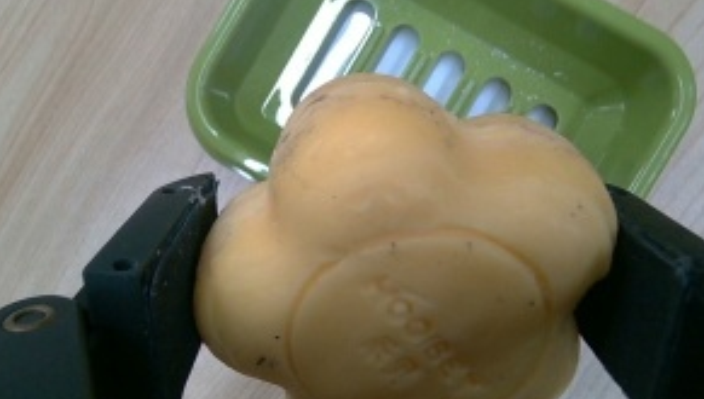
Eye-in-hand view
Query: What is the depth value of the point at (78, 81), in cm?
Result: roughly 18.2 cm
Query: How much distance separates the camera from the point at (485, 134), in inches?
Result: roughly 2.8 in
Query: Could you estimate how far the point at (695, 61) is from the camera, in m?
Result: roughly 0.180 m
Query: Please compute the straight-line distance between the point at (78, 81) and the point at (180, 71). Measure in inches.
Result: roughly 1.4 in
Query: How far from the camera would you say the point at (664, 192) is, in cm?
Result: roughly 18.0 cm
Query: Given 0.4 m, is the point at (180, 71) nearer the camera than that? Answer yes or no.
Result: yes
